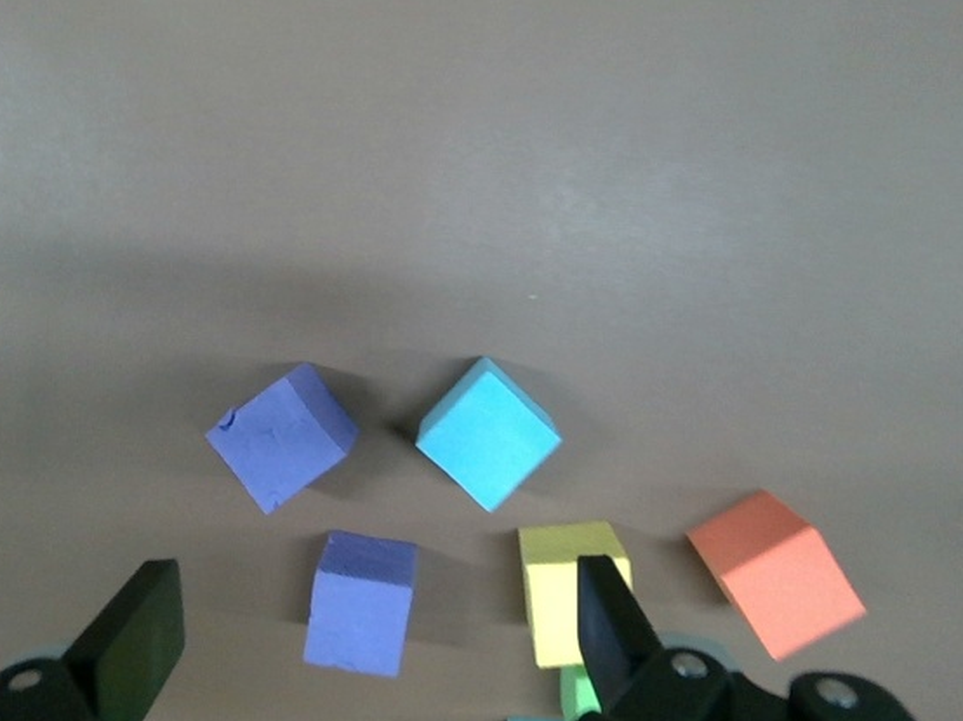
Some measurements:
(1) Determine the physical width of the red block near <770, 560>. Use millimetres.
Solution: Close to 60 mm.
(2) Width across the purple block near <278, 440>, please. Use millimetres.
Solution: Just about 75 mm.
